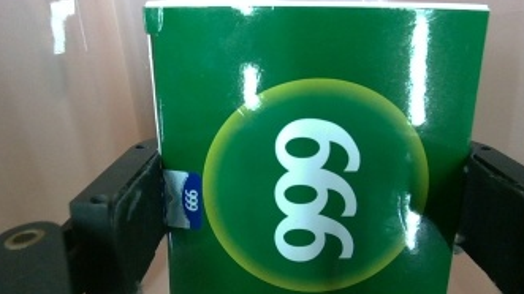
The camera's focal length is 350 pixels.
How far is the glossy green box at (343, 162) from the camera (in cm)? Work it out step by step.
True span ≈ 7.1 cm
Edges: (164, 161), (463, 163)
Span in pixels = √((463 − 164)² + (163 − 161)²) = 299 px
Distance = focal length × true span ÷ span in pixels = 350 × 7.1 ÷ 299 = 8.3 cm
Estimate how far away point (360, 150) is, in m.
0.08
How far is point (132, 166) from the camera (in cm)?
7.7
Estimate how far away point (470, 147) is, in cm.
8.1
